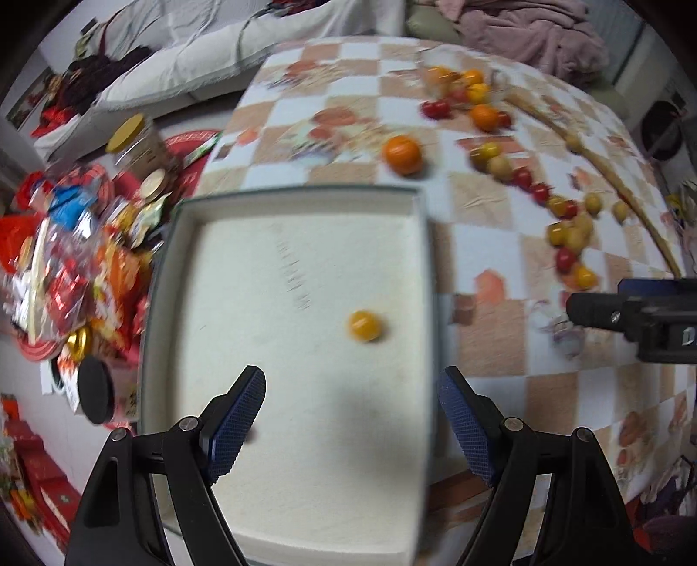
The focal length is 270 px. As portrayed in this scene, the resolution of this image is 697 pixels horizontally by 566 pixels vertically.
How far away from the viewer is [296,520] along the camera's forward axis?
0.151 m

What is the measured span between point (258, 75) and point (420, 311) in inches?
17.25

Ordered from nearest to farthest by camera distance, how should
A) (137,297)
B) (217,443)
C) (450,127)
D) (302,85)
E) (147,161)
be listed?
(217,443)
(450,127)
(302,85)
(137,297)
(147,161)

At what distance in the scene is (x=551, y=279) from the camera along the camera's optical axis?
0.198 metres

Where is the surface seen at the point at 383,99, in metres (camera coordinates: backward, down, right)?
(-0.266, -0.246, 0.040)

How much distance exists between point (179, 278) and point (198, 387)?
9.7 cm

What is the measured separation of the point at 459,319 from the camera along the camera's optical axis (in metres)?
0.194

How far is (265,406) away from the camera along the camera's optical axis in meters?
0.177

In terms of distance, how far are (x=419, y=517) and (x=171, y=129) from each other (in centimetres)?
181.8

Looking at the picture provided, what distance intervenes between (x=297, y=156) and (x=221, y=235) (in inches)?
4.33

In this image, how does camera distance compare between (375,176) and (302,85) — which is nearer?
(375,176)

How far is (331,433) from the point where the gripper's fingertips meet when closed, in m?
0.074

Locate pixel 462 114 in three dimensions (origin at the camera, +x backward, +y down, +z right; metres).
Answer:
(-0.256, -0.227, 0.139)

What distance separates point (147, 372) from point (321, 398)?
141 mm

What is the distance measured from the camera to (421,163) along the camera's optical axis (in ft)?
0.706

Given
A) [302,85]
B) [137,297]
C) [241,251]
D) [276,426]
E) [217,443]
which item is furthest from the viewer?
[137,297]

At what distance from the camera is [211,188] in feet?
0.792

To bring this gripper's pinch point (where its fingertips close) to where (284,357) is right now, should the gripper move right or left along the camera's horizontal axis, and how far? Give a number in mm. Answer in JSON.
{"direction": "left", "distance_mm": 48}

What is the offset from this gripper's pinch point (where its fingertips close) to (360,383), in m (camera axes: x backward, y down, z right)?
(-0.049, 0.025, 0.007)

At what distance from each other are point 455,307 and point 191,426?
18.7 cm

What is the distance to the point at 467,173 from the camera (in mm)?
230

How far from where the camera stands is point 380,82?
0.279 m

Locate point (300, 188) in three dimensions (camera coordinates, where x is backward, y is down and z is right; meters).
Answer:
(-0.194, -0.084, -0.039)

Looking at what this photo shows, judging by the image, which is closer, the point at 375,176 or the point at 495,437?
the point at 495,437

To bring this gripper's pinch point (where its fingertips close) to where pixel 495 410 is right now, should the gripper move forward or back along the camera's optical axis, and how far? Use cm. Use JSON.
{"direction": "back", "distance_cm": 5.2}

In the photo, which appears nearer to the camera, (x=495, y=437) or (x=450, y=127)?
(x=495, y=437)

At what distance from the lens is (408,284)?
7.86 inches
